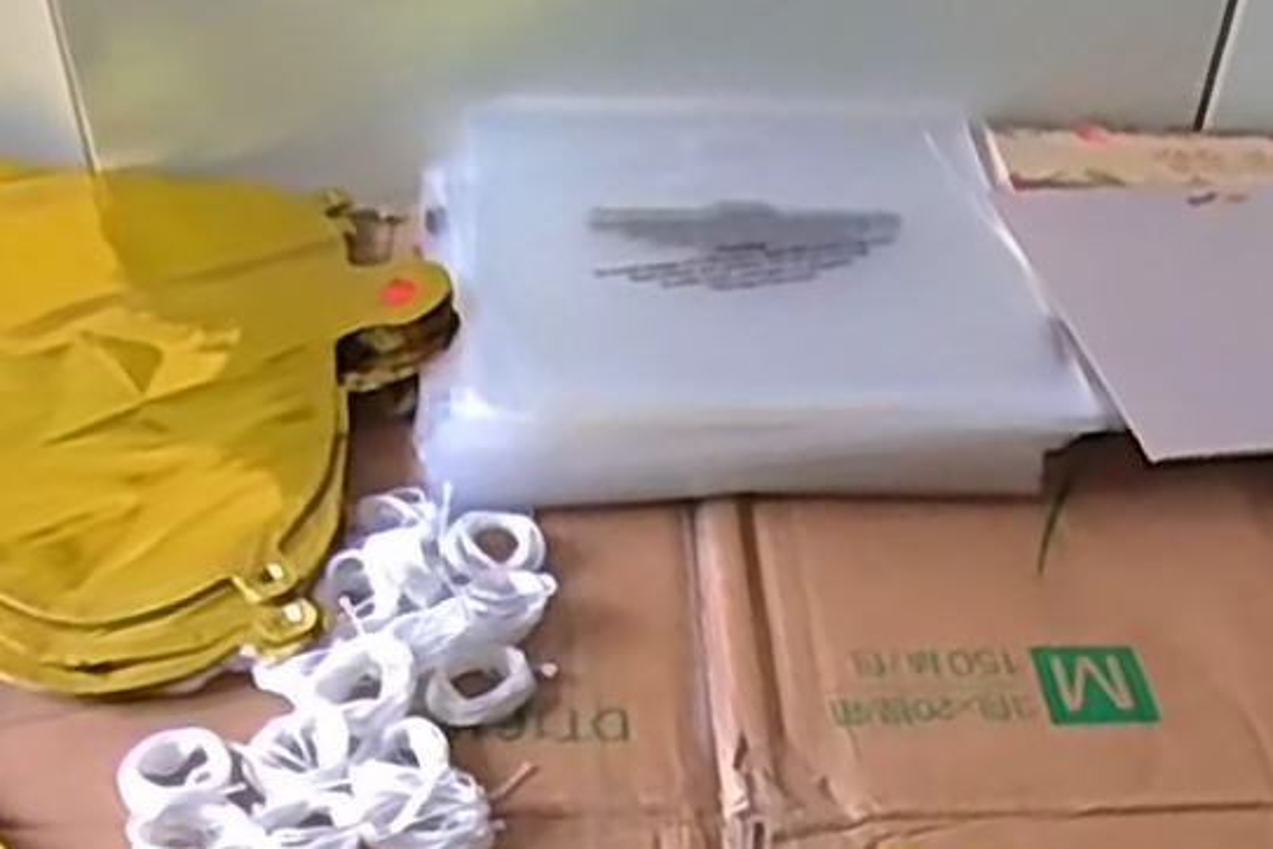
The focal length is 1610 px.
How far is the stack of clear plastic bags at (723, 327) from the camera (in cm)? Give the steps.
Opposite edges: (416, 412), (1115, 412)
Physical span ≈ 26.0 cm
Span in pixels = 1115 - 416 = 699 px
Distance from the camera = focal length × physical span / span in pixels = 1610 × 26.0 / 699 = 59.9 cm
